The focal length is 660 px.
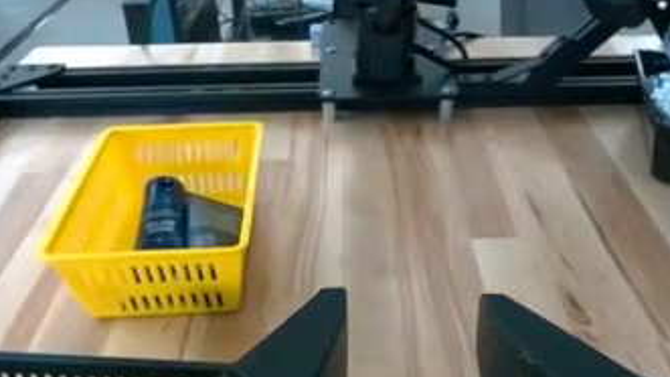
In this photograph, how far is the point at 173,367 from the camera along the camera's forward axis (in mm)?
286

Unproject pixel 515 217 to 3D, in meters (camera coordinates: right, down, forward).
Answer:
(0.130, 0.021, 0.467)

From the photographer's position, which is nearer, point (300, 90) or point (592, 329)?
point (592, 329)

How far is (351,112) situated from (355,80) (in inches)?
1.22

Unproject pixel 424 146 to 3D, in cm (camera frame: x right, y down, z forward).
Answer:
(7.6, -3.5, 56.1)

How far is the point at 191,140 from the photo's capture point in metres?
0.49

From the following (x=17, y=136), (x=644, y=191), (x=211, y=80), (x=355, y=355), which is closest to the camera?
(x=355, y=355)

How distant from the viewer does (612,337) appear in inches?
14.31

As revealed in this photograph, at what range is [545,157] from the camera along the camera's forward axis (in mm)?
539

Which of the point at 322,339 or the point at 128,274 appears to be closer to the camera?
the point at 322,339

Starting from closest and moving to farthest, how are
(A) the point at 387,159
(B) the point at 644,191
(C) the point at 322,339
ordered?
(C) the point at 322,339
(B) the point at 644,191
(A) the point at 387,159

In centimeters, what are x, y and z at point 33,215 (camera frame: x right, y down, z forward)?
(-22.4, 2.1, 49.3)

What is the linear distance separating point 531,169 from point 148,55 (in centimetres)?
44.1

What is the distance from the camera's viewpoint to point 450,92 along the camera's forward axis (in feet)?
1.97

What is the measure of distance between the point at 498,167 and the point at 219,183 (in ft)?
0.72

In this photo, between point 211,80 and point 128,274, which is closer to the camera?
point 128,274

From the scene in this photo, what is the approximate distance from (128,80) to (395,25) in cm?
28.1

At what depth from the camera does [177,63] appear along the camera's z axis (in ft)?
2.28

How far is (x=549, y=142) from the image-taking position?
1.835ft

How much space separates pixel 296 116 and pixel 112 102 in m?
0.17

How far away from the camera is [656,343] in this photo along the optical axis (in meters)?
0.36

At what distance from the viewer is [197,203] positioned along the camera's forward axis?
454 millimetres

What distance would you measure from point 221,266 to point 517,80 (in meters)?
0.37
